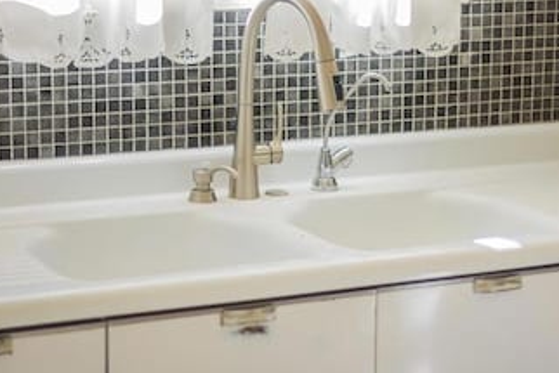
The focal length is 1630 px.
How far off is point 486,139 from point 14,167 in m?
1.07

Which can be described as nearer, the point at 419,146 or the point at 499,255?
the point at 499,255

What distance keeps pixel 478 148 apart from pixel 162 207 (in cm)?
78

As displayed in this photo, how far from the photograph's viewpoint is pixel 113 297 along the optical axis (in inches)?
104

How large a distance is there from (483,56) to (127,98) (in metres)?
0.83

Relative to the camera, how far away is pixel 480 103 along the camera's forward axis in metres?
3.63

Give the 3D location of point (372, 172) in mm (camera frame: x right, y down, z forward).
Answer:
(200, -30, 3501)

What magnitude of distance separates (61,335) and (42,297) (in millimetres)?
72

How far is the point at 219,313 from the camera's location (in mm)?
2739

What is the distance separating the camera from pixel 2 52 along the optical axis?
3116 millimetres

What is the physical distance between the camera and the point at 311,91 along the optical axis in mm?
3447

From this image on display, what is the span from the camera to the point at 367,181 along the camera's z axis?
3480mm

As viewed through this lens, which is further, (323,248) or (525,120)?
(525,120)

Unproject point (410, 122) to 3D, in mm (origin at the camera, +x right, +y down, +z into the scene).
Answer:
(287, -141, 3564)

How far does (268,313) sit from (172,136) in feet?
2.24

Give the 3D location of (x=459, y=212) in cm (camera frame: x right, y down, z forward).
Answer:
(38, 5, 341)

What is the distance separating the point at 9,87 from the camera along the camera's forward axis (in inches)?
126

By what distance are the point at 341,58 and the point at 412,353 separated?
773 millimetres

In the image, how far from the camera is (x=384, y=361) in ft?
9.47

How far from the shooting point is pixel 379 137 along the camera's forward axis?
3.50 metres

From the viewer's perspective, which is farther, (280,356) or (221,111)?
(221,111)
